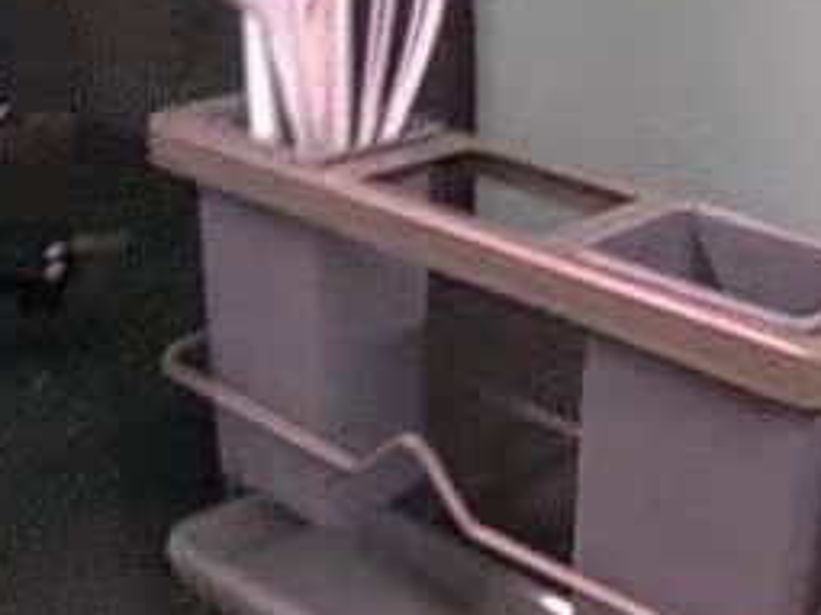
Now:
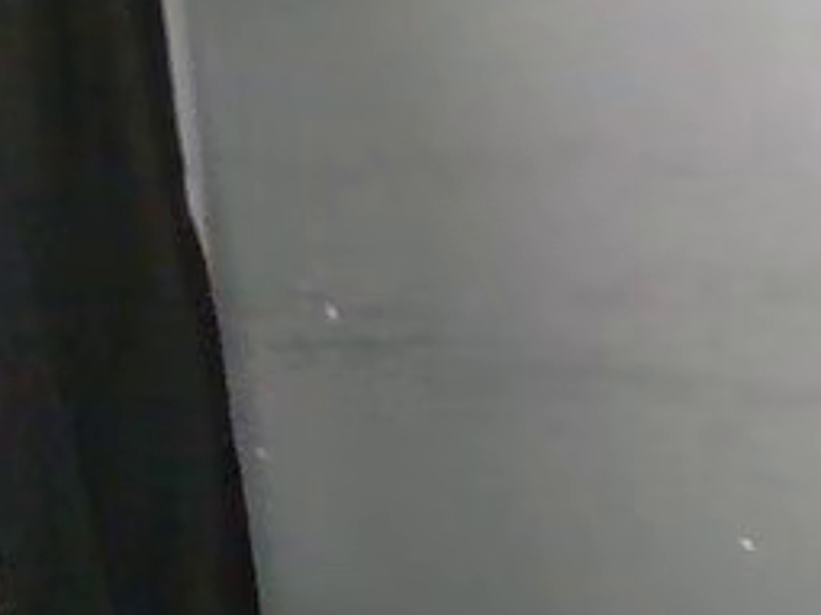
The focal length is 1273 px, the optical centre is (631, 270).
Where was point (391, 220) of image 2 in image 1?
out of view
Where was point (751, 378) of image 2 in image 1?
out of view
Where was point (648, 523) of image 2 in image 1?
out of view
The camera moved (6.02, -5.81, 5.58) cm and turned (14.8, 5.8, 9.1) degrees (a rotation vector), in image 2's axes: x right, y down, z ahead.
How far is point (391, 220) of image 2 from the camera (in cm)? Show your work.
Match in image 1: out of view, so can't triangulate
Estimated depth: about 87.6 cm
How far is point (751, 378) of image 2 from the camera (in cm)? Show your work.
Match in image 1: out of view, so can't triangulate
Estimated depth: about 76.4 cm
